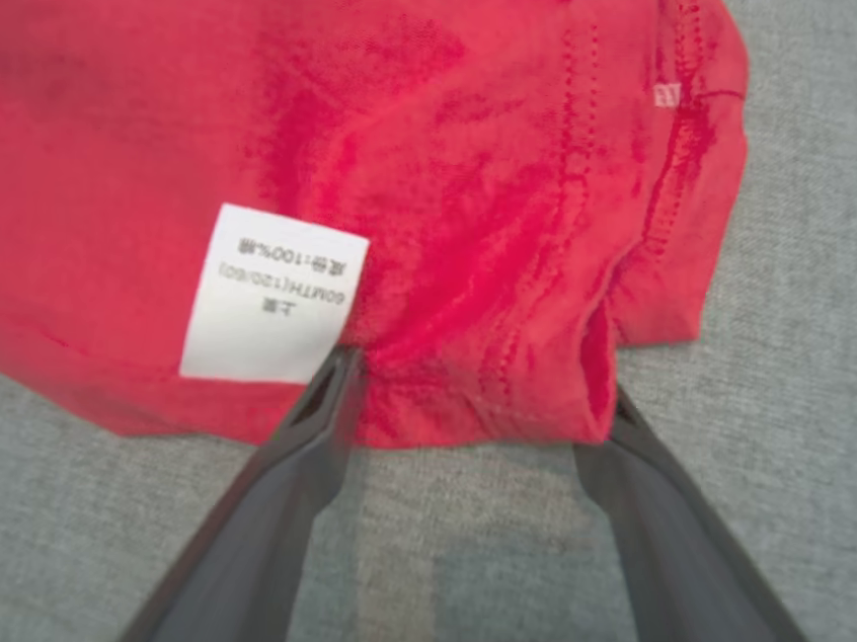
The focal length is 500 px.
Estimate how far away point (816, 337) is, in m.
0.101
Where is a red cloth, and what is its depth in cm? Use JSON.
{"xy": [470, 107], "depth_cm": 9.9}
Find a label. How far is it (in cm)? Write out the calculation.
Location: (282, 264)
Opposite edges: (253, 381), (295, 219)
Size in pixels = sqrt((295 - 253)**2 + (381 - 219)**2) = 167 px
True size ~ 3.1 cm
Distance = focal length * true size / size in pixels = 500 * 3.1 / 167 = 9.3 cm
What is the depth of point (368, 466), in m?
0.100
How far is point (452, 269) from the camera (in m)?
0.099
